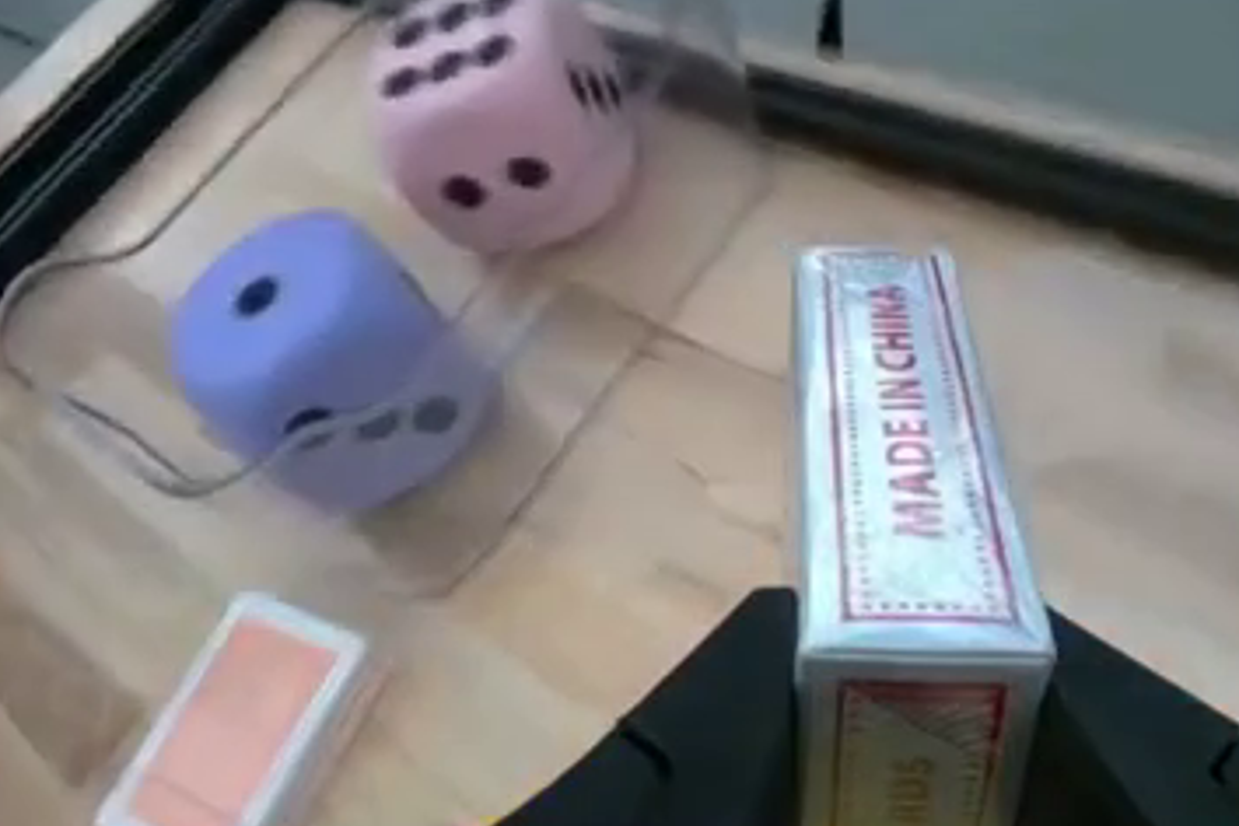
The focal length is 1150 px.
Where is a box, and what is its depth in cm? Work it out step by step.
Position in the image: (922, 652)
Opposite edges: (799, 657), (1051, 661)
Apparent size = sqrt((1051 - 799)**2 + (661 - 657)**2) = 252 px
Actual size ~ 1.8 cm
Depth = focal length * actual size / apparent size = 1150 * 1.8 / 252 = 8.2 cm
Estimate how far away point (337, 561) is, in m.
0.43
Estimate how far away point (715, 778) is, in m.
0.07
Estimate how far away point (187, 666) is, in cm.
42.8
